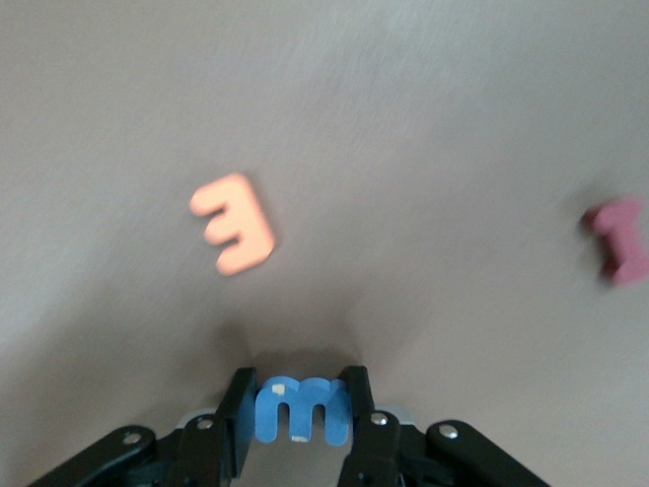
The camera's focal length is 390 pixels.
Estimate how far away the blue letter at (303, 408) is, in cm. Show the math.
Actual size: about 2.3 cm
Endpoints: (302, 441), (305, 378)
Size in pixels = sqrt((305 - 302)^2 + (441 - 378)^2) = 63 px
Distance = focal length * actual size / size in pixels = 390 * 2.3 / 63 = 14.2 cm
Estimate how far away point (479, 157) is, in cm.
14.8
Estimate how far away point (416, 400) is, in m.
0.161
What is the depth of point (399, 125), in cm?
14.6
